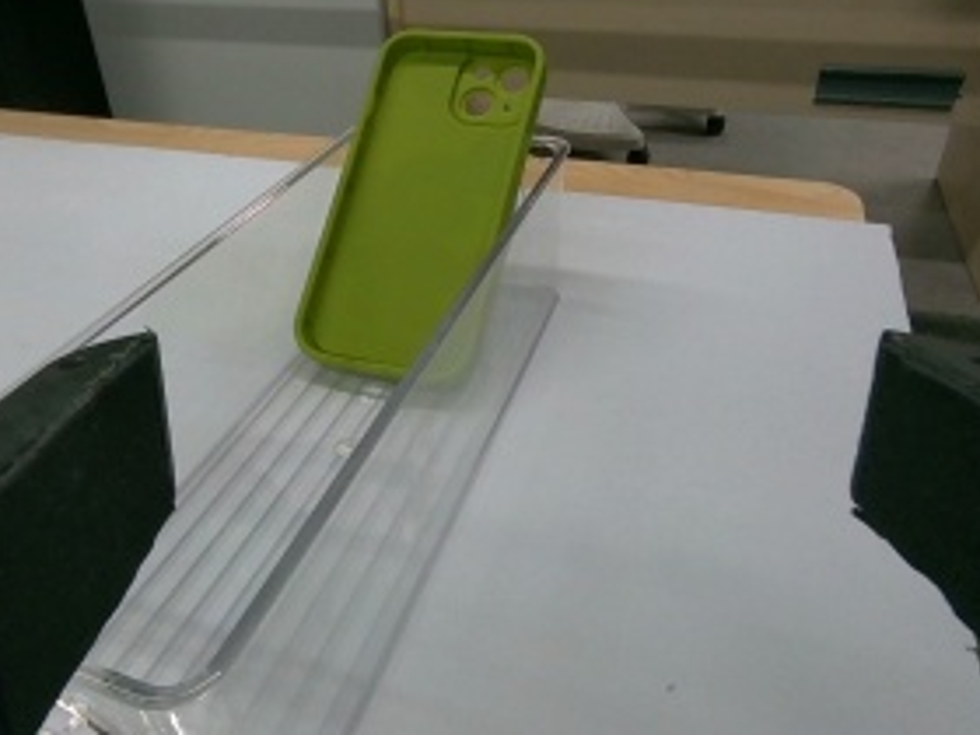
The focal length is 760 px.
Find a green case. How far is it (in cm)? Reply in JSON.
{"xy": [435, 166], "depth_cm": 32.0}
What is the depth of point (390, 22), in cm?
150.1
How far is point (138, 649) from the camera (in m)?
0.207
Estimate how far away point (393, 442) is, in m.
0.179
